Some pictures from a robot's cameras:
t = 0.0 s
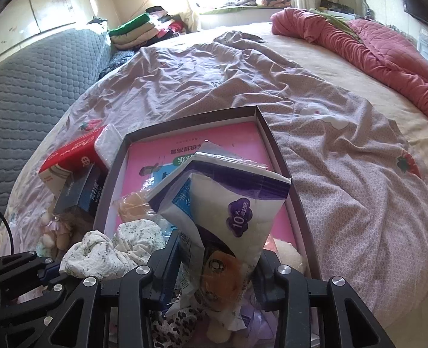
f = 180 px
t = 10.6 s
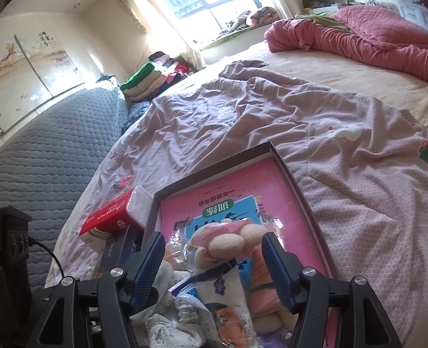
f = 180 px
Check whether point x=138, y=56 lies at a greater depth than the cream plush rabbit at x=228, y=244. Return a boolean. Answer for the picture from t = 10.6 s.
True
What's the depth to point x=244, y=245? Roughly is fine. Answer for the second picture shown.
14 cm.
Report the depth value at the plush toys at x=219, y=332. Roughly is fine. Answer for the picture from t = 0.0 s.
10 cm.
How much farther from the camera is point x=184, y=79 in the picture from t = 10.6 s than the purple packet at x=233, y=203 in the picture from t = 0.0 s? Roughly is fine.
155 cm.
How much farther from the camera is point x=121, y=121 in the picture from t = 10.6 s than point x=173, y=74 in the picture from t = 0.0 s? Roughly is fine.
88 cm.
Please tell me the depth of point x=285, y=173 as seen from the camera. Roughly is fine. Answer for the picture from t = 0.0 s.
19 cm.
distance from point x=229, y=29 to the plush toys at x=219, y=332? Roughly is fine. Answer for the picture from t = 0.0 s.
158 cm.
